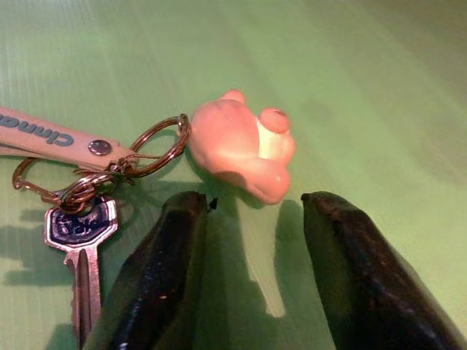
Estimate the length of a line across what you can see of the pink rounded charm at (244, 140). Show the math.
Actual span ~ 4.2 cm
Edge pixels: (194, 113), (287, 165)
Span in pixels = sqrt((287 - 194)**2 + (165 - 113)**2) = 107 px
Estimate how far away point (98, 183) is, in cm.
10.2
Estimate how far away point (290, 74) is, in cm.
16.4
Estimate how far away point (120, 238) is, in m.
0.10
